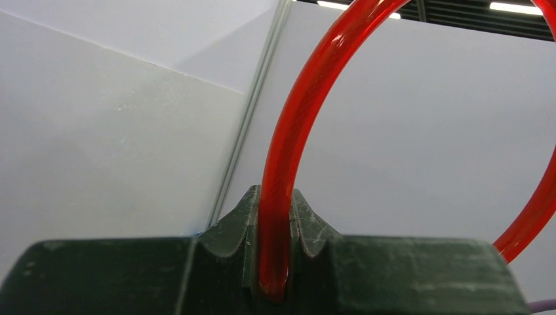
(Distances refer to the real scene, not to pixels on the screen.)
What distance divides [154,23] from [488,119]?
2.703 feet

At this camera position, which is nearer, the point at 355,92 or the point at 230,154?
the point at 355,92

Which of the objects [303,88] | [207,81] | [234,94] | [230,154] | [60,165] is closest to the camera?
[303,88]

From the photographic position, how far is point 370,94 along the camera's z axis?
2.681ft

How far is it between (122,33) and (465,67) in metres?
0.811

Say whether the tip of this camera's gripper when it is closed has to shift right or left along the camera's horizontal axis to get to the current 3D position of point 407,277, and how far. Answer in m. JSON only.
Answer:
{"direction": "right", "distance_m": 0.018}

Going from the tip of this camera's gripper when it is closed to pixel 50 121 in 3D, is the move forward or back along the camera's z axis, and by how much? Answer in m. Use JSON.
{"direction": "forward", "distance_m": 0.403}

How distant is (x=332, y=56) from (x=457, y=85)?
765 millimetres

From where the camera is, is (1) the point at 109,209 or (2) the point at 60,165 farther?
(1) the point at 109,209

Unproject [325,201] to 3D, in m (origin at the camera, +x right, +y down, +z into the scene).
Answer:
(0.148, 0.136, 0.886)

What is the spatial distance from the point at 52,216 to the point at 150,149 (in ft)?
0.851

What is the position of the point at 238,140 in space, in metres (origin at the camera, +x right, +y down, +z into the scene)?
(-0.145, -0.064, 1.036)

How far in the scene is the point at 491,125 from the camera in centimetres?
67.6

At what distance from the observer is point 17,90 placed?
1.626ft

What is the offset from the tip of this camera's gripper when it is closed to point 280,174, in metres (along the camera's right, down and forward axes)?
(0.004, -0.012, -0.046)

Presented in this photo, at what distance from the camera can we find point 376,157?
0.810 m

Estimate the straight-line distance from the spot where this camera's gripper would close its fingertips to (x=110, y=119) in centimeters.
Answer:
63.6

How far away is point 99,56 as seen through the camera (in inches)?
22.87

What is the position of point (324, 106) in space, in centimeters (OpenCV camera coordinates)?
(14.6, -16.2, 88.7)

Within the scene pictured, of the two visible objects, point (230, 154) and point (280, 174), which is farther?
point (230, 154)

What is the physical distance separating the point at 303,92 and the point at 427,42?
0.803 metres

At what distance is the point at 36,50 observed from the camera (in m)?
0.496

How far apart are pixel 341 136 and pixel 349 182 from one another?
138mm

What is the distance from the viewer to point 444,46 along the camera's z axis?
72.6 cm

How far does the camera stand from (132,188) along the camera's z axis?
0.763 meters

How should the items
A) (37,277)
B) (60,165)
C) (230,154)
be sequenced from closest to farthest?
(37,277), (60,165), (230,154)

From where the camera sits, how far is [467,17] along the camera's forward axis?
2.468m
